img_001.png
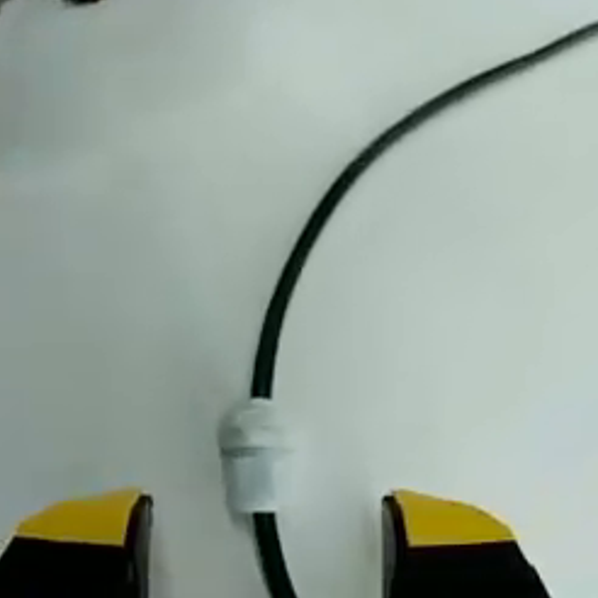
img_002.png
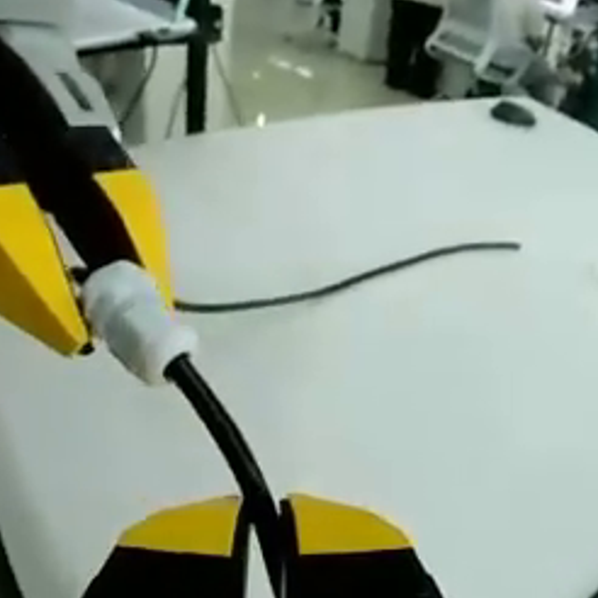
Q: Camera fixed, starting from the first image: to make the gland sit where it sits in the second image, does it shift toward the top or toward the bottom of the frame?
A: Toward the top.
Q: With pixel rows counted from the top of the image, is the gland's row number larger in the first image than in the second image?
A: Yes.
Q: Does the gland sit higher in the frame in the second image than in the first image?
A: Yes.
